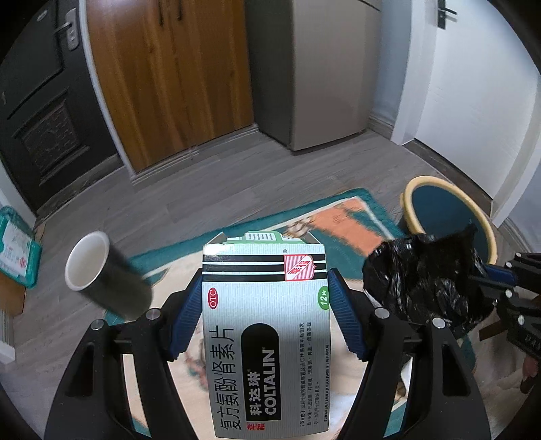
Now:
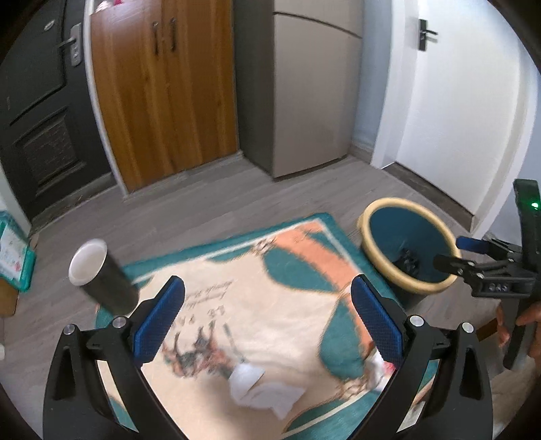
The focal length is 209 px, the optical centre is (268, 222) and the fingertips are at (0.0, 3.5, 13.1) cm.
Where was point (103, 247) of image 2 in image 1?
[105, 241]
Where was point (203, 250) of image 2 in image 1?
[230, 234]
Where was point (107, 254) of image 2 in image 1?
[110, 249]
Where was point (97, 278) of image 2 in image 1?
[98, 279]
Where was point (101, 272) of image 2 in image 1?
[104, 271]
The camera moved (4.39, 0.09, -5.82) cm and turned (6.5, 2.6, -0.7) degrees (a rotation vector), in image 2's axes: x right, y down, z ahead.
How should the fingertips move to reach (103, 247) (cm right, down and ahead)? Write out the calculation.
Match in image 1: (105, 241)
Lens distortion: too large to triangulate
Depth ≈ 23.2 cm
Right of the camera ≈ -23.9 cm
Down from the camera ≈ 3.7 cm
Offset = (right, down, depth) - fingertips = (-23.9, 3.7, 23.2) - (0.0, 3.5, 13.1) = (-23.9, 0.2, 10.1) cm
If I closed now, would that point be between the fingertips? no
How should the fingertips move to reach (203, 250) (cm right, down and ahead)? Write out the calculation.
Match in image 1: (230, 234)
Lens distortion: too large to triangulate
Depth ≈ 36.8 cm
Right of the camera ≈ -11.8 cm
Down from the camera ≈ 5.3 cm
Offset = (right, down, depth) - fingertips = (-11.8, 5.3, 36.8) - (0.0, 3.5, 13.1) = (-11.8, 1.8, 23.7) cm
If I closed now, would that point be between the fingertips? no
